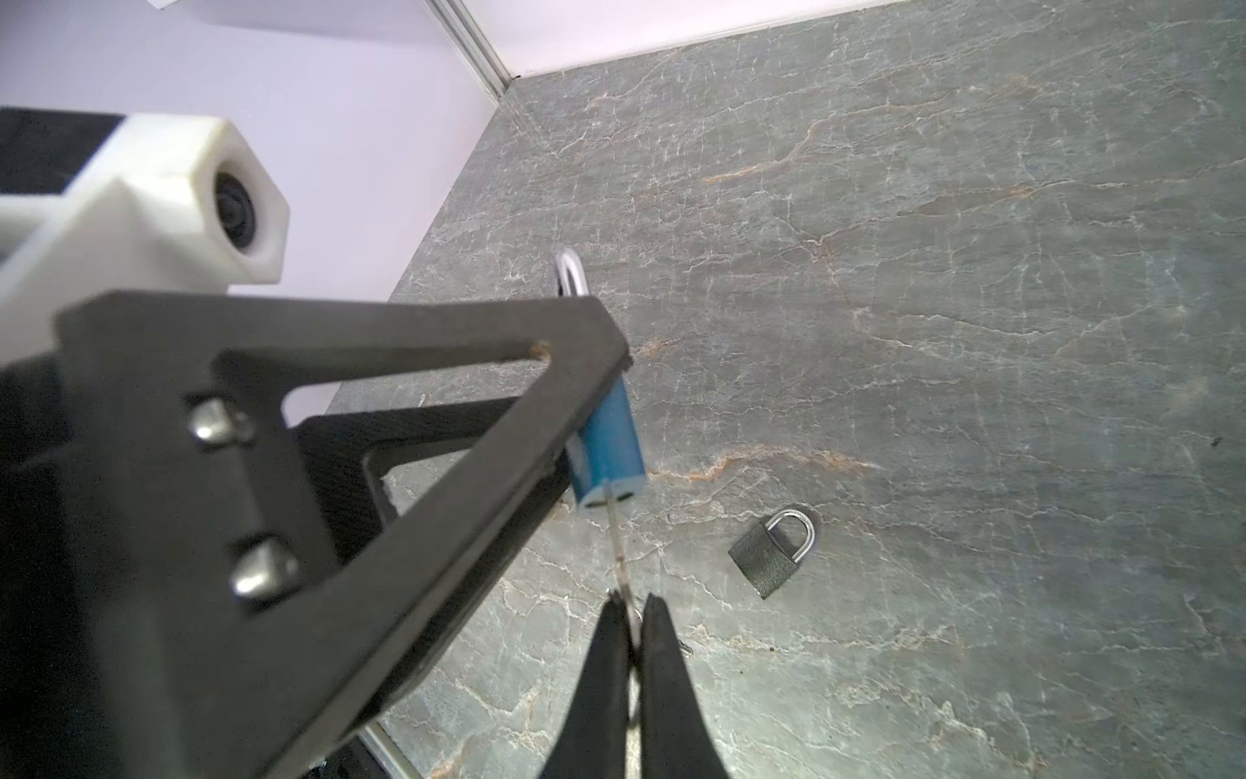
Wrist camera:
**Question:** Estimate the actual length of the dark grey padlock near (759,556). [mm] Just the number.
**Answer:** 52

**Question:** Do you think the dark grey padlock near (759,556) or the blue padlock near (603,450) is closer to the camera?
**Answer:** blue padlock

